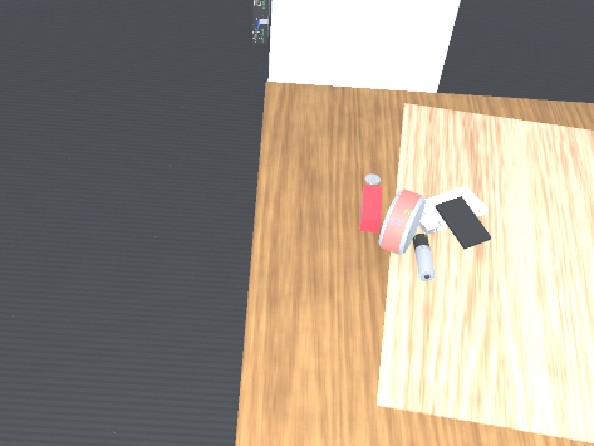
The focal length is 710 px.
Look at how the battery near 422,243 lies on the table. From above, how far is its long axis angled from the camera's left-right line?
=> 89 deg
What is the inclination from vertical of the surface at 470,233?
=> 79 deg
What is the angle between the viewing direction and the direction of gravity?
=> 46 deg
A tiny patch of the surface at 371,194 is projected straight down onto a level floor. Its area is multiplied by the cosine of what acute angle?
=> 0 deg
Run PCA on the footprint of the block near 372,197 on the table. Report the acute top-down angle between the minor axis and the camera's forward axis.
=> 84 deg
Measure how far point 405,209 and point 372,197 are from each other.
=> 0.107 meters
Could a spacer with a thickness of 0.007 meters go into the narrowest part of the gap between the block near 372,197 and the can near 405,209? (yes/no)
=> Yes
